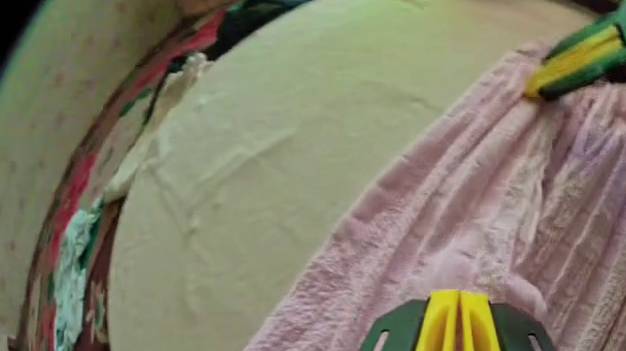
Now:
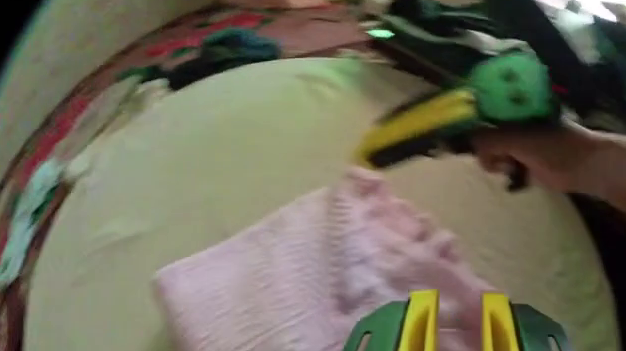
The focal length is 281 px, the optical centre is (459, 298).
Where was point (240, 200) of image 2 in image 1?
[414, 68]
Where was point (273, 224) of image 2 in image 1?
[467, 76]
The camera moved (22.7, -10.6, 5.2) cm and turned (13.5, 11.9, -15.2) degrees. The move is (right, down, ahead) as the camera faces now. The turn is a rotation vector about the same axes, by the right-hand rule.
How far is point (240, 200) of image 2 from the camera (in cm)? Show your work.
Same point in image 1: (414, 68)
Lens distortion: too large to triangulate
Estimated depth ≈ 28.1 cm
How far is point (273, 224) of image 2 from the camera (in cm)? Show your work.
Same point in image 1: (467, 76)
Lens distortion: too large to triangulate
Estimated depth ≈ 28.4 cm
